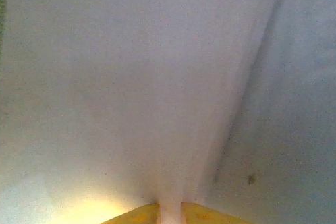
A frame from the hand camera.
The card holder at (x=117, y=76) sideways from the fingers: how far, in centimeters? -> left by 1.8
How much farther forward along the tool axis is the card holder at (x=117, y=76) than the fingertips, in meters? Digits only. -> 0.018
